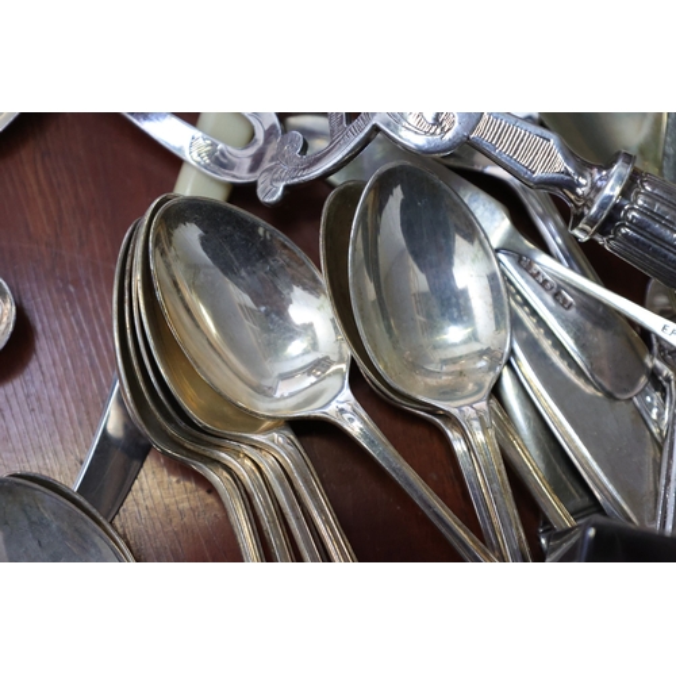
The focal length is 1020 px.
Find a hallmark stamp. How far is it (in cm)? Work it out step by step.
Position in the image: (546, 283)
Endpoints: (519, 256), (571, 307)
Size in the image = sqrt((571 - 519)^2 + (307 - 256)^2) = 73 px
Real size ≈ 2.0 cm
Depth = focal length * real size / size in the image = 1020 * 2.0 / 73 = 27.9 cm
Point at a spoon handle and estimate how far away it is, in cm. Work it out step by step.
Position in the image: (403, 475)
Endpoints: (334, 399), (484, 561)
Size in the image = sqrt((484 - 334)^2 + (561 - 399)^2) = 221 px
Real size ≈ 5.6 cm
Depth = focal length * real size / size in the image = 1020 * 5.6 / 221 = 25.8 cm
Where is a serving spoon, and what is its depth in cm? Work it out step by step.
Position in the image: (436, 314)
Endpoints: (387, 165), (519, 560)
Size in the image = sqrt((519 - 387)^2 + (560 - 165)^2) = 416 px
Real size ≈ 11.1 cm
Depth = focal length * real size / size in the image = 1020 * 11.1 / 416 = 27.2 cm
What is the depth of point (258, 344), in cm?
27.0
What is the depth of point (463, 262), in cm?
27.6
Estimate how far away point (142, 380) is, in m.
0.253
